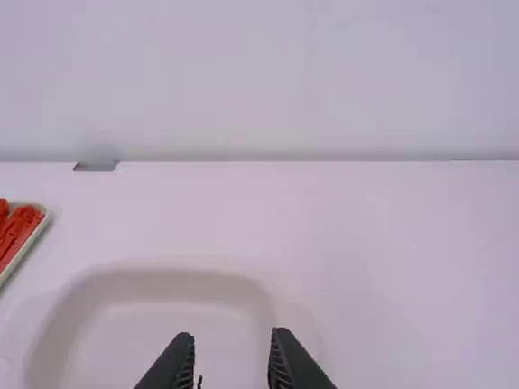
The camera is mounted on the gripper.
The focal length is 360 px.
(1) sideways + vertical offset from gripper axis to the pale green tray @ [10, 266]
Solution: Left: 23.0 centimetres, then down: 12.8 centimetres.
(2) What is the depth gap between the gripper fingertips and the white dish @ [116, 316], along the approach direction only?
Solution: 18.2 centimetres.
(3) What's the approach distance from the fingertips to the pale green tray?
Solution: 23.4 centimetres.
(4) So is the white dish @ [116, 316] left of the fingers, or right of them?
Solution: Left.
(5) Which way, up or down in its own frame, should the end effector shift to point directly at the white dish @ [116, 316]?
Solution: Down.
